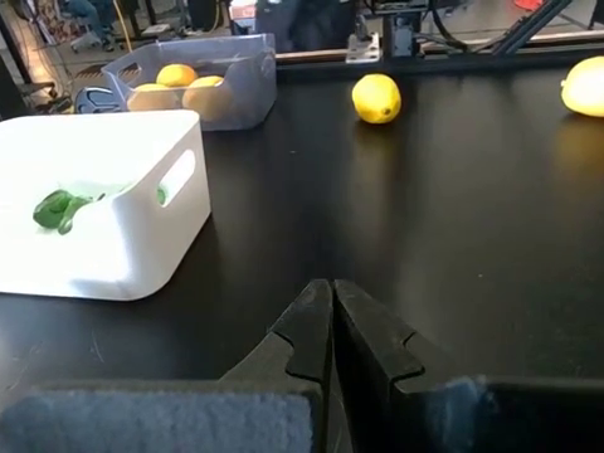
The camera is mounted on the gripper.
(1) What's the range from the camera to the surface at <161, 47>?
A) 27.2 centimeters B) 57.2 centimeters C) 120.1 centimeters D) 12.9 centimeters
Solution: B
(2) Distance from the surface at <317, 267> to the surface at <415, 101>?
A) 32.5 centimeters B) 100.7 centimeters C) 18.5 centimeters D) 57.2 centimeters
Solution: A
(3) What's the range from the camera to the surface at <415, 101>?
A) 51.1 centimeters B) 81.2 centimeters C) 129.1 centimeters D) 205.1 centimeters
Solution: A
